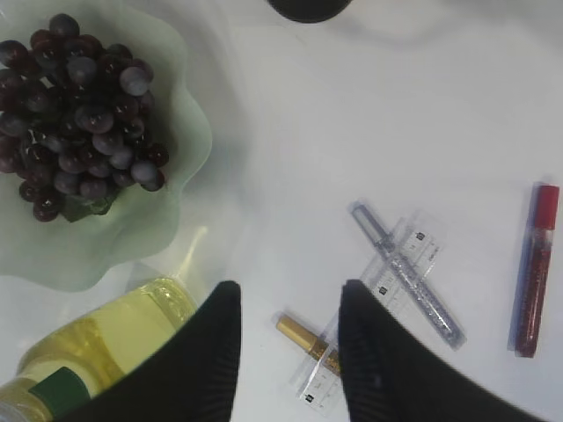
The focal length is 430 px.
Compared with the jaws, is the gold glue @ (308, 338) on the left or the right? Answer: right
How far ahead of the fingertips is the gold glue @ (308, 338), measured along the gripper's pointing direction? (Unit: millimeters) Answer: 175 millimeters
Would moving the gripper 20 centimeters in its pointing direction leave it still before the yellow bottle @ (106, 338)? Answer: no
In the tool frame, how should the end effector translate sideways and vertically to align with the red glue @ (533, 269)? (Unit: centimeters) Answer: right: 18.2 centimeters, down: 9.3 centimeters
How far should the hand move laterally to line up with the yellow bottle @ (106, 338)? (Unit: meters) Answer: left: 0.098 meters
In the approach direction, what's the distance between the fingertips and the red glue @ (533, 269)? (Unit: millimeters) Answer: 183 millimeters
